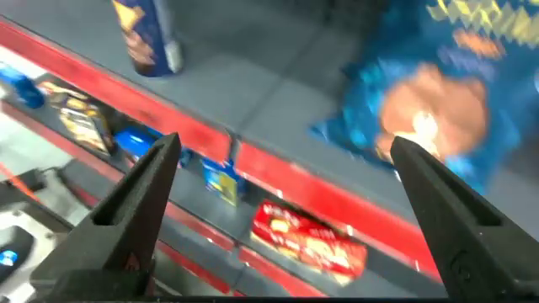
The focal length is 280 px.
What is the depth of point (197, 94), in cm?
35.2
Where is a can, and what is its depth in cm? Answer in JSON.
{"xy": [154, 50], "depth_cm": 32.2}
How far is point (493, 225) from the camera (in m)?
0.08
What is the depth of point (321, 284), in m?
0.61
